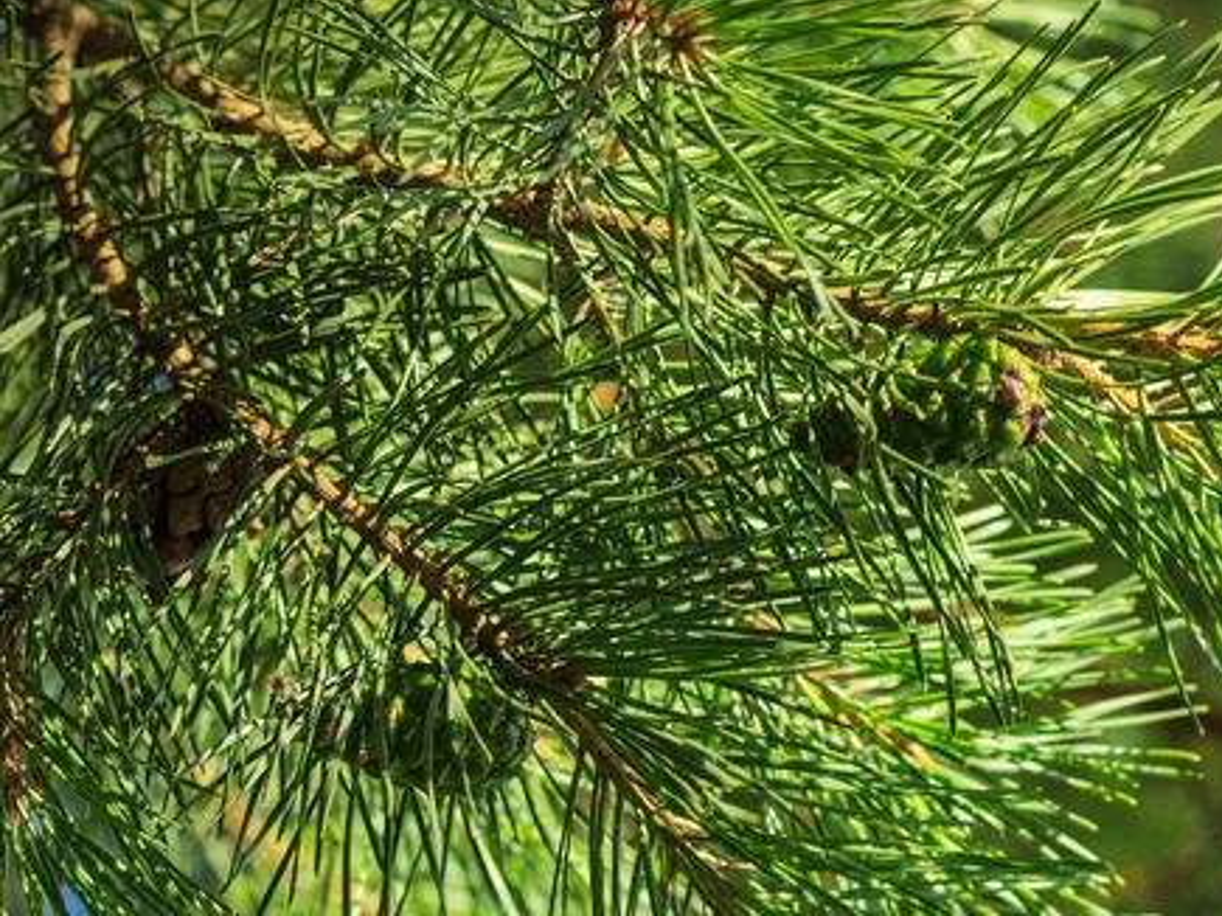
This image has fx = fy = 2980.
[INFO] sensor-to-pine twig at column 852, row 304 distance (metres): 0.524
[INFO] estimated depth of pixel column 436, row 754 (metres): 0.517
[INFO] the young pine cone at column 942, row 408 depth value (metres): 0.494
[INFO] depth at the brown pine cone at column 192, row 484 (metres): 0.543
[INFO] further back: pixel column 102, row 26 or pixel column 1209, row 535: pixel column 102, row 26
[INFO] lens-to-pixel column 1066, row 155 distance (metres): 0.517
